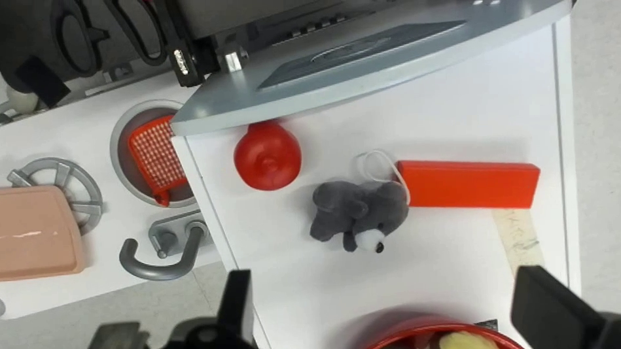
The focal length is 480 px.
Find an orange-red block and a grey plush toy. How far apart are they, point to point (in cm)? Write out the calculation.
Orange-red block: at (445, 183), depth ≈ 32.0 cm
Grey plush toy: at (361, 210), depth ≈ 29.8 cm
Gap across the image ≈ 6.2 cm
Depth gap = 32.0 - 29.8 = 2.2 cm
Distance = sqrt(gap across the image^2 + depth gap^2) = sqrt(6.2^2 + 2.2^2) = 6.6 cm
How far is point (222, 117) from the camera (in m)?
0.278
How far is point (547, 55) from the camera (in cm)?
29.8
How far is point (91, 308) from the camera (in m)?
1.329
